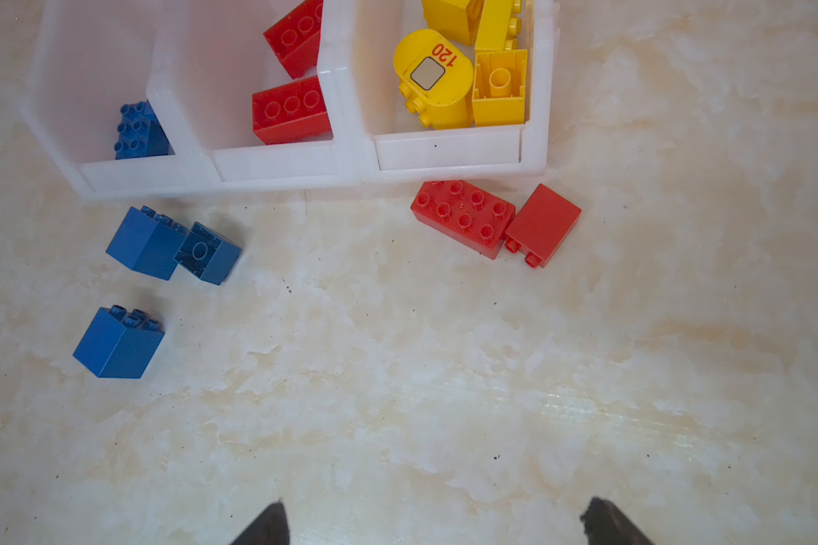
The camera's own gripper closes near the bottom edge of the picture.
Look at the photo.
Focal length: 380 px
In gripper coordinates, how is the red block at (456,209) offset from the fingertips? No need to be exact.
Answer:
14 mm to the right; 30 mm up; 194 mm forward
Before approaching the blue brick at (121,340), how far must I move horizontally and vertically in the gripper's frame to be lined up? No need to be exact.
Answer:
226 mm to the left; 53 mm down
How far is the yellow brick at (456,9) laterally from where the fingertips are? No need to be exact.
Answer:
13 mm to the right
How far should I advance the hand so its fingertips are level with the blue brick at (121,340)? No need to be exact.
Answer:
about 174 mm
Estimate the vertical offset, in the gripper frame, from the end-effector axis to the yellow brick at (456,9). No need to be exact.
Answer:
143 mm up
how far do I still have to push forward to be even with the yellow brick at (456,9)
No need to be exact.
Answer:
about 259 mm
